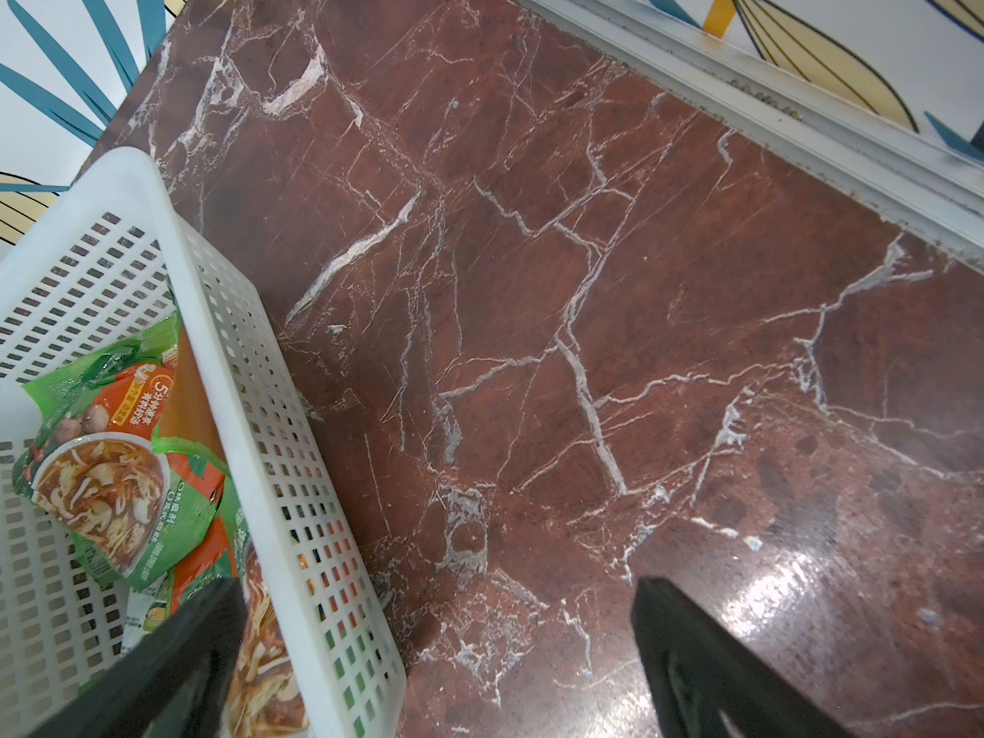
> How far ahead of the fingertips is the white basket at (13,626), measured along the gripper's pointing direction (inches)?
~4.0 in
> To aim at the white basket, must I shift up or down in what my camera sees?
Down
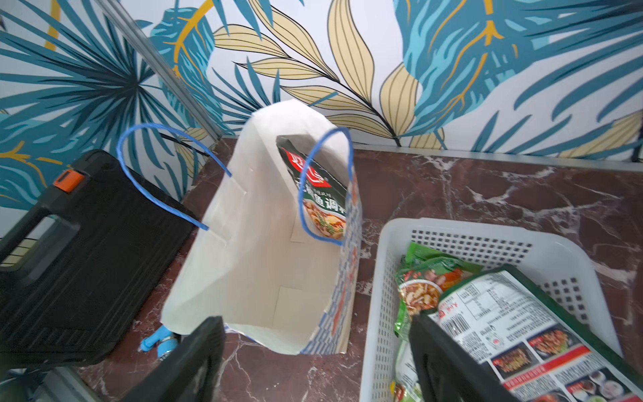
> How far ahead of the fingertips is the white basket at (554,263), measured along the gripper's pointing direction (inches)?
~7.4 in
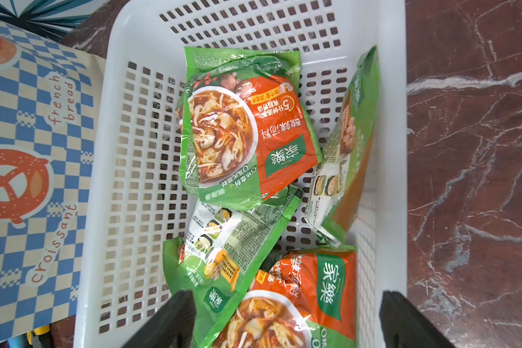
> How far ahead of the fingertips is the bright green packet at (212,264), measured along the gripper's pointing direction (inches)?
~5.0 in
